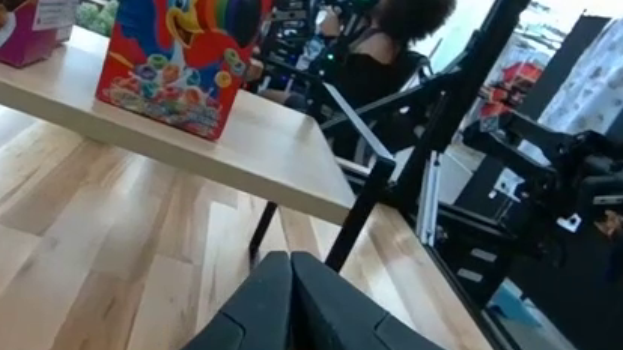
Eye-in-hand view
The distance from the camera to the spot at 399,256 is 66 centimeters.
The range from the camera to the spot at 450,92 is 76 centimeters.
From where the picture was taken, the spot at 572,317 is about 255 centimeters away.
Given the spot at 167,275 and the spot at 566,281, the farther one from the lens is the spot at 566,281.
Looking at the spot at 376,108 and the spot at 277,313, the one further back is the spot at 376,108.
